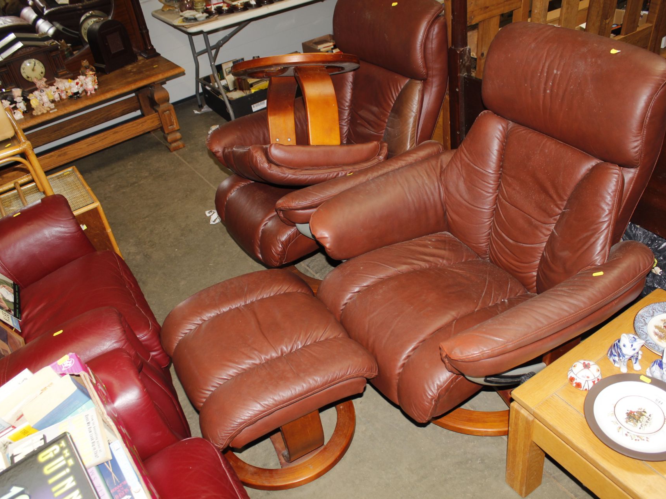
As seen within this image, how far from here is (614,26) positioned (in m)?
2.35

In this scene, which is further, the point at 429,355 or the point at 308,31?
the point at 308,31

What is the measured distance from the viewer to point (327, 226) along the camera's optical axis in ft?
5.66

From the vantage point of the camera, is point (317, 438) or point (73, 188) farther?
point (73, 188)

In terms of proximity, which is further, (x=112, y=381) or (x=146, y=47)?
(x=146, y=47)

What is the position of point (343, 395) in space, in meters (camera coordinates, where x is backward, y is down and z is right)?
(-1.49, 0.40, 0.03)

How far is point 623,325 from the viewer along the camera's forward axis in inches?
57.1

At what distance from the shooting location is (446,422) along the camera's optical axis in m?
1.71

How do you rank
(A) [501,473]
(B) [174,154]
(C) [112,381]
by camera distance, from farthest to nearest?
(B) [174,154] > (A) [501,473] > (C) [112,381]

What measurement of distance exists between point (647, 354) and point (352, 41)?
1632 millimetres

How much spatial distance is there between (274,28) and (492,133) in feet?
10.3

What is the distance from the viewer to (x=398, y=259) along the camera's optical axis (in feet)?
5.82

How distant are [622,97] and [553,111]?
0.21m

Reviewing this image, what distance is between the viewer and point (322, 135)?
2162 millimetres

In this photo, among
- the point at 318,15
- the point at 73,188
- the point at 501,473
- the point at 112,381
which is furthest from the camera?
the point at 318,15

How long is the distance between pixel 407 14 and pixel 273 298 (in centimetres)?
115

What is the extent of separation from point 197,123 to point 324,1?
1.51 metres

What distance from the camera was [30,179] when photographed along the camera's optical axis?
2.82 meters

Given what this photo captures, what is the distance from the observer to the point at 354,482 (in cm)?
164

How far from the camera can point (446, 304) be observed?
5.12 feet

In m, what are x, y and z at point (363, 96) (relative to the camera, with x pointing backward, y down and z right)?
(-2.33, -0.66, 0.13)

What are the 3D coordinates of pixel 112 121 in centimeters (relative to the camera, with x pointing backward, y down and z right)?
(-406, -95, -163)

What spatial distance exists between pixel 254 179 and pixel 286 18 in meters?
2.67
